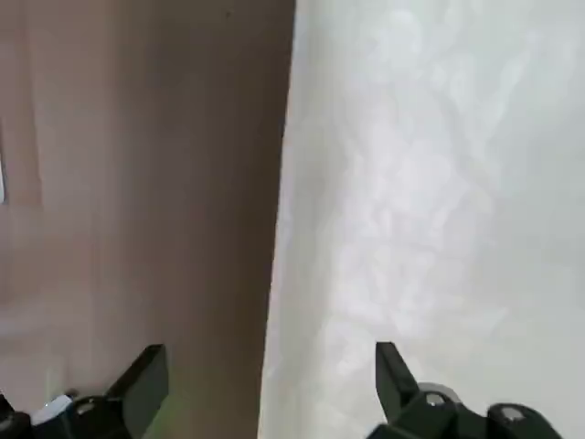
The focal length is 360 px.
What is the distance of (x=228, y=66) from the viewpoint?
0.343 metres

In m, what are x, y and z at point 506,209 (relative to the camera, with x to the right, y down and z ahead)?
(0.137, -0.007, 0.227)

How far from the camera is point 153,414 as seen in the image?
0.125 m

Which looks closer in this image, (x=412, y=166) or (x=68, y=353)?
(x=412, y=166)

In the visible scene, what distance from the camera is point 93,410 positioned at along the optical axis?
0.095 m

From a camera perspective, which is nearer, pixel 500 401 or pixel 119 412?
pixel 119 412

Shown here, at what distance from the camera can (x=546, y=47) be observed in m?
0.199

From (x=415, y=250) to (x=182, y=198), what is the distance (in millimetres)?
266

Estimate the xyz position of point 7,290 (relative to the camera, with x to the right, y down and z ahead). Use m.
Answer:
(-0.628, 0.152, 0.772)

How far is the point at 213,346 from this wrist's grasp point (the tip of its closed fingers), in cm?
29.3

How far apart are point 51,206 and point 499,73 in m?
0.658

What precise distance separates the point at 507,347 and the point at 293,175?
0.684ft

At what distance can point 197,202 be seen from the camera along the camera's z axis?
0.394 m

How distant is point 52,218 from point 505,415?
69.1 cm

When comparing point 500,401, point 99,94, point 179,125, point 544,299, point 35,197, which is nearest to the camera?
point 544,299

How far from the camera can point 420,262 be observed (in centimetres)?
26.4

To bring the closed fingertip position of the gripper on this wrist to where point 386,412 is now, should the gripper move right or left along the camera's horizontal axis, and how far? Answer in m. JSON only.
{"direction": "right", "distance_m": 0.040}

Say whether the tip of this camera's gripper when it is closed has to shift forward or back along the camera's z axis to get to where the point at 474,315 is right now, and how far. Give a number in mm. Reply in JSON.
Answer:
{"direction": "forward", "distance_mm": 91}

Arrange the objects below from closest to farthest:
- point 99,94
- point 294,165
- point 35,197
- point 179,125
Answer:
point 294,165 < point 179,125 < point 99,94 < point 35,197

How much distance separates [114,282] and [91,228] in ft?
0.294

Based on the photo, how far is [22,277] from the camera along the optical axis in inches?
28.11

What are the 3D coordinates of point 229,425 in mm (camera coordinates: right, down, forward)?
(-77, 248, 426)

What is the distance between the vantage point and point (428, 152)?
0.244 m

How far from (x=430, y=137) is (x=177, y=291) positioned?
341mm

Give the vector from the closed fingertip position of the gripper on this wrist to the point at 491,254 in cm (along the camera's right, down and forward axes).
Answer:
(14.1, -3.2, 8.0)

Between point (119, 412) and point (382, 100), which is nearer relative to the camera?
point (119, 412)

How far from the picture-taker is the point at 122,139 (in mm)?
454
